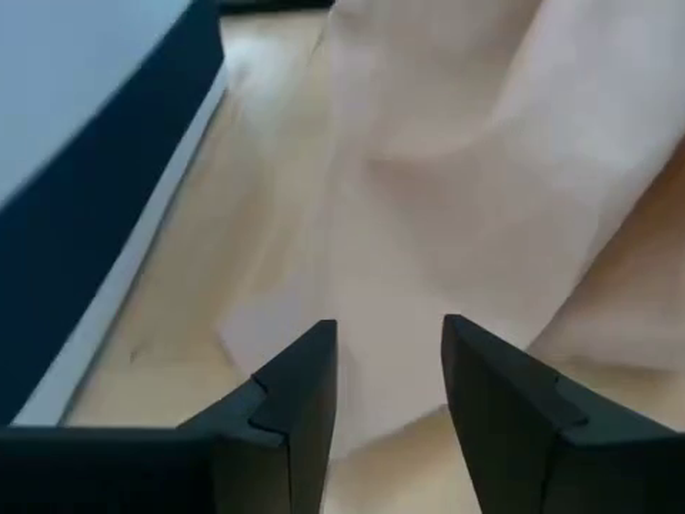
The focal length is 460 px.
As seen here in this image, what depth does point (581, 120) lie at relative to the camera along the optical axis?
15.2cm

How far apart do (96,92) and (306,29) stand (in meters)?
0.36

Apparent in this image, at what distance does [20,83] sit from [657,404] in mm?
264

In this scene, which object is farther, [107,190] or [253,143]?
[253,143]

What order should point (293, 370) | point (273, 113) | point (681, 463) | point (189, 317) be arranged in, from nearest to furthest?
point (681, 463)
point (293, 370)
point (189, 317)
point (273, 113)

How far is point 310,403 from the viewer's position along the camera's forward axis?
0.219 ft

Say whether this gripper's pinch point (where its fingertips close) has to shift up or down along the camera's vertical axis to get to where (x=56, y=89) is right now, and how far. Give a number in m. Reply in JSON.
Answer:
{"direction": "up", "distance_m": 0.087}

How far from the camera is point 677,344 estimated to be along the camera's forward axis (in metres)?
0.17

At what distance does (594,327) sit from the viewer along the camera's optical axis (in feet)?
0.59

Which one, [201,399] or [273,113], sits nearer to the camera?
[201,399]

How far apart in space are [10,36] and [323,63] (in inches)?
12.36

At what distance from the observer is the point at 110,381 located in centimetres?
21.0

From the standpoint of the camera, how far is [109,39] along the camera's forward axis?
0.22 meters

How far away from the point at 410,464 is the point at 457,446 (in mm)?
19

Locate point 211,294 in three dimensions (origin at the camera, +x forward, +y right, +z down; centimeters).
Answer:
(24.2, -6.8, 2.0)

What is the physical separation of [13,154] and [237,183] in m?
0.15

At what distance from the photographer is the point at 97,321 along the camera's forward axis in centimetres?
22.7

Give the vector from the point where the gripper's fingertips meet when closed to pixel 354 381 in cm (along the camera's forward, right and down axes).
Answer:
(8.2, -0.7, 3.1)

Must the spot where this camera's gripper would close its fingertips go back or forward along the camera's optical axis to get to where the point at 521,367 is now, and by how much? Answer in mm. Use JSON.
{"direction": "back", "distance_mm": 32}

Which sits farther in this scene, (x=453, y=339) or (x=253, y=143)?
(x=253, y=143)

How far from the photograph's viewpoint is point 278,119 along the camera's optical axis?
1.220 ft

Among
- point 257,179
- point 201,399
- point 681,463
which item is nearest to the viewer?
point 681,463

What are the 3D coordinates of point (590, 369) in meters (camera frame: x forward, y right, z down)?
(0.186, 0.101, 0.046)

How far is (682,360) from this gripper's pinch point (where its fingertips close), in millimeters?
138

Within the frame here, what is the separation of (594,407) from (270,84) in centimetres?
41.0

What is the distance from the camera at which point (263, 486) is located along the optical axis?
0.04 meters

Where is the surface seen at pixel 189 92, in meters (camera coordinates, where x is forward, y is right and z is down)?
(0.328, -0.108, -0.116)
